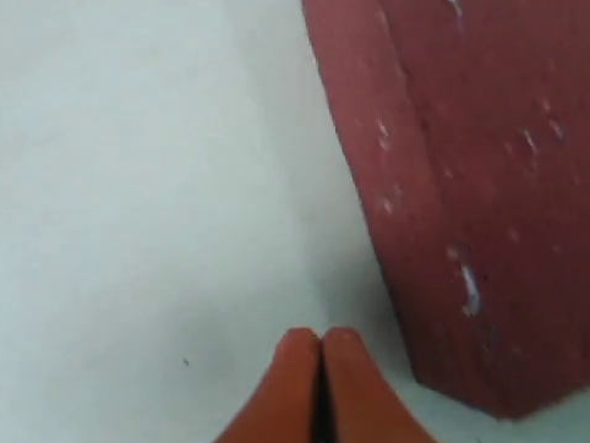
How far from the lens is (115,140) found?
161 mm

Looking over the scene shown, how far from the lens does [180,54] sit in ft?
0.543

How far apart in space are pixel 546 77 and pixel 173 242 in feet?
0.326

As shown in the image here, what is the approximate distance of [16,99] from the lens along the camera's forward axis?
0.156 metres

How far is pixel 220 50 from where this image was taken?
16.8 centimetres

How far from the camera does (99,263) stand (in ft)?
0.519

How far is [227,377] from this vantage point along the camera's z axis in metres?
0.163

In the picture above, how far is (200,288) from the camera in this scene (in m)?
0.163

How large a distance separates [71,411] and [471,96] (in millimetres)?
122

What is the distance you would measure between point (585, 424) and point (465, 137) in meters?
0.115

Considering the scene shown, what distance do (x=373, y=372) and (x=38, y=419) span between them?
0.098 m

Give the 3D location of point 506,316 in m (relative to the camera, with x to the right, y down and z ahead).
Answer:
(0.042, 0.019, 0.118)

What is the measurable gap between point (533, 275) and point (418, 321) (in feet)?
0.134

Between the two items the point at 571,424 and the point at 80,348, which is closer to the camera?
the point at 80,348

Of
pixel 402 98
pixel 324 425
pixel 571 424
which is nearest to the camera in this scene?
pixel 324 425

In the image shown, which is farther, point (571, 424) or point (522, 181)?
point (571, 424)

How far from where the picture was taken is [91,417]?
15.6 cm

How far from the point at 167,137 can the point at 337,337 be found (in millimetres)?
81

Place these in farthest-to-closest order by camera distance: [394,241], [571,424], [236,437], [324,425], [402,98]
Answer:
[571,424] → [394,241] → [402,98] → [324,425] → [236,437]

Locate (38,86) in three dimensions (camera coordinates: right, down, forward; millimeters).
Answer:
(-66, -35, 158)

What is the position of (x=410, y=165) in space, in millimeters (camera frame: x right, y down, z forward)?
(25, -12, 130)

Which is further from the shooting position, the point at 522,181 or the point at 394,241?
the point at 394,241

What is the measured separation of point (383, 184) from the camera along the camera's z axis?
149 mm
